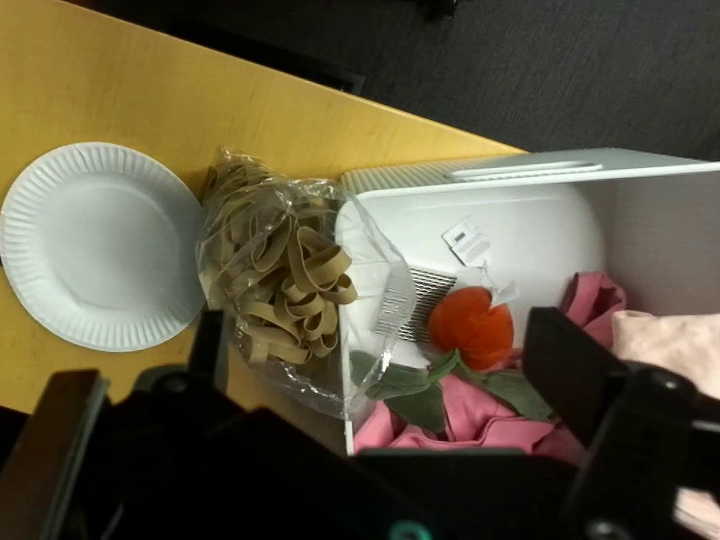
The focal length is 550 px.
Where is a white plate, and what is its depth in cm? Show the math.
Pixel: (103, 243)
Edge pixels: (97, 143), (103, 351)
Apparent size = √((103 - 97)² + (351 - 143)²) = 208 px
True size ≈ 22.4 cm
Depth = focal length × true size / apparent size = 550 × 22.4 / 208 = 59.2 cm
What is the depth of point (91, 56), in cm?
52.4
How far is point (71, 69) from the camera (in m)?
0.53
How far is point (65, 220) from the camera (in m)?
0.58
